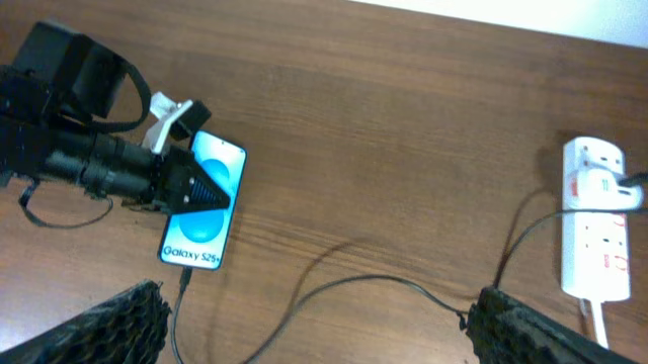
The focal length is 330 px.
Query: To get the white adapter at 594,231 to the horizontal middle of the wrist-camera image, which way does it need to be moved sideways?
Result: Left
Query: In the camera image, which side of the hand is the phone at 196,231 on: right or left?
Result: Left
